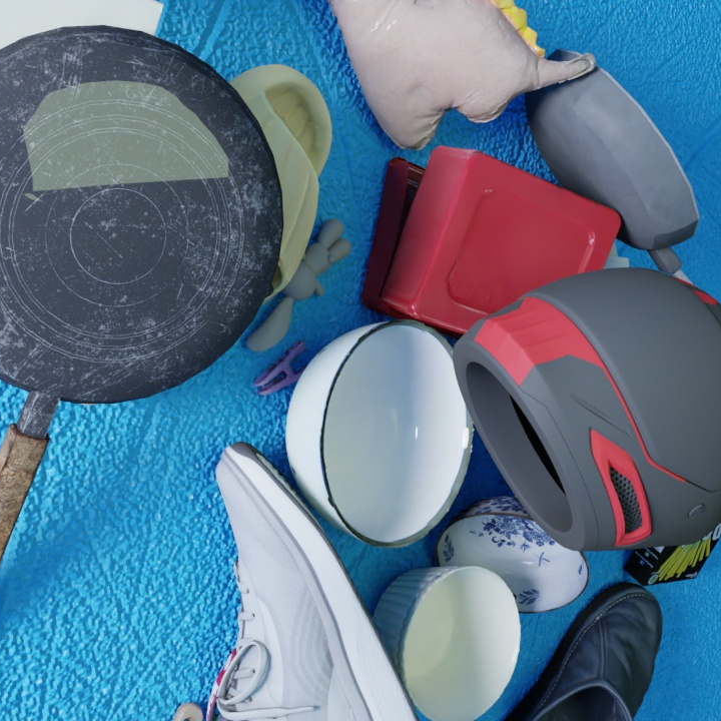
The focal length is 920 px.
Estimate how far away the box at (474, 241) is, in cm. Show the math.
Opposite edges: (383, 194), (605, 266)
Physical size ≈ 17.4 cm
Apparent size = √((605 - 383)² + (266 - 194)²) = 233 px
Distance = focal length · physical size / apparent size = 920 · 17.4 / 233 = 68.7 cm
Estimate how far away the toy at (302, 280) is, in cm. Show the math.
Opposite edges: (342, 223), (257, 352)
Physical size ≈ 10.7 cm
Apparent size = √((342 - 257)² + (352 - 223)²) = 154 px
Distance = focal length · physical size / apparent size = 920 · 10.7 / 154 = 63.9 cm
